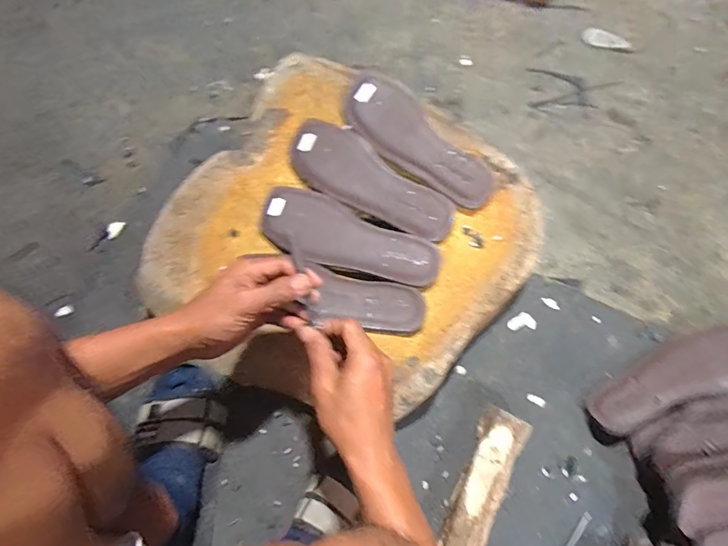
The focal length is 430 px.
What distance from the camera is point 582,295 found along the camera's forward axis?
632 millimetres

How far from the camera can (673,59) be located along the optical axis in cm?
74.9

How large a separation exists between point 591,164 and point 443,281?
354 millimetres

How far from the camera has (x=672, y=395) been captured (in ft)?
1.77

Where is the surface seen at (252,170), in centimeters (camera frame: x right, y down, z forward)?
(-15.5, -14.2, 61.7)

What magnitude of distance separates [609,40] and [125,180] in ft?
2.80

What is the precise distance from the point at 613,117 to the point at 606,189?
12.6 cm

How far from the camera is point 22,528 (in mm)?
226

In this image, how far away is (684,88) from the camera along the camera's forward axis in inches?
29.04

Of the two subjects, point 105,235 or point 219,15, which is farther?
point 219,15

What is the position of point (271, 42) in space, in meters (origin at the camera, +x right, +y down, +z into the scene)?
(-0.162, -0.408, 0.786)

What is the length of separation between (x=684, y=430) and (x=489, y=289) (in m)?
0.30

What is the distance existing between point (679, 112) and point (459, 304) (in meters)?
0.55

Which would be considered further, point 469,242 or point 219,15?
point 219,15

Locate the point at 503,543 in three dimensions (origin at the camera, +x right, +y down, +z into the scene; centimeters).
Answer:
(18.4, 35.4, 54.8)

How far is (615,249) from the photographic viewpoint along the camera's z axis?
2.165 ft

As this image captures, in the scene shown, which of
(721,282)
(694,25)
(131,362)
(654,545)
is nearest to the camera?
(131,362)

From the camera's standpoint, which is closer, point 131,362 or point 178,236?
point 131,362

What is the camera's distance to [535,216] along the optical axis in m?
0.56

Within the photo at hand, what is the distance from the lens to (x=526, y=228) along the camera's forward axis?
56.3 centimetres

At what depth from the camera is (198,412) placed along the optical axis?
0.55 meters

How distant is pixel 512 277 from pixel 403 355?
17.5cm

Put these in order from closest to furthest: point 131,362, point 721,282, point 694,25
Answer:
1. point 131,362
2. point 721,282
3. point 694,25
